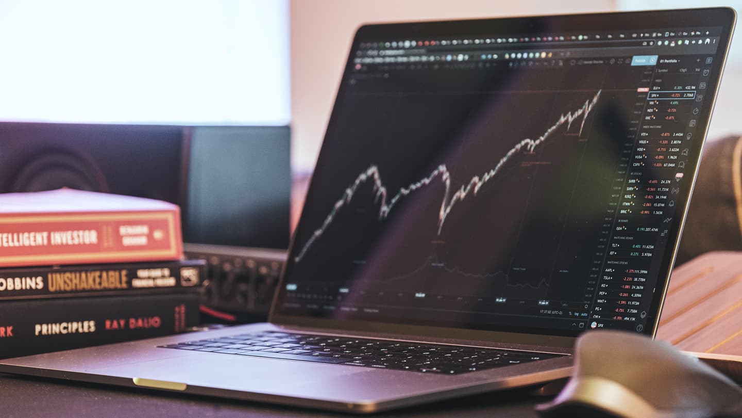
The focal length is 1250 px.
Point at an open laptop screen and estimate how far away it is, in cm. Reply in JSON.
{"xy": [508, 173], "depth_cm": 89.1}
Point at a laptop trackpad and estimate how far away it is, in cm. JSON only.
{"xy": [230, 371], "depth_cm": 75.7}
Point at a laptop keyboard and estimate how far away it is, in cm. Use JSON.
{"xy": [364, 352], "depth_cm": 81.0}
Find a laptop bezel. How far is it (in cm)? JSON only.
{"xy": [495, 30], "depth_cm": 94.2}
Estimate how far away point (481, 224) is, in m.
0.89
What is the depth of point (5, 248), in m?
0.89
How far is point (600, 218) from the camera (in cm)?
84.4
